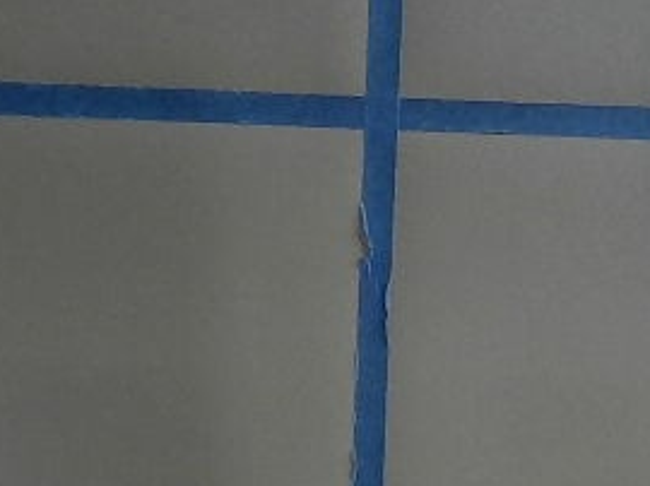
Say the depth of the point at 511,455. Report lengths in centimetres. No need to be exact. The distance from the camera to the point at 511,455 is 35 centimetres.
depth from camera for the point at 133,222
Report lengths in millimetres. In this image, the depth of the point at 133,222 is roughly 349 millimetres.
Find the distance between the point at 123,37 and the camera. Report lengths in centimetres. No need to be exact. From the lens, the point at 123,37 is about 35 centimetres away.
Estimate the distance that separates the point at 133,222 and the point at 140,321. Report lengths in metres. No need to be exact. The point at 133,222 and the point at 140,321 sit about 0.03 metres from each other.
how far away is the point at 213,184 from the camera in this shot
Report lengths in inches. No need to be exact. The z-distance from the camera to the point at 213,184 is 14 inches.
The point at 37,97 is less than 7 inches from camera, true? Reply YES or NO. NO
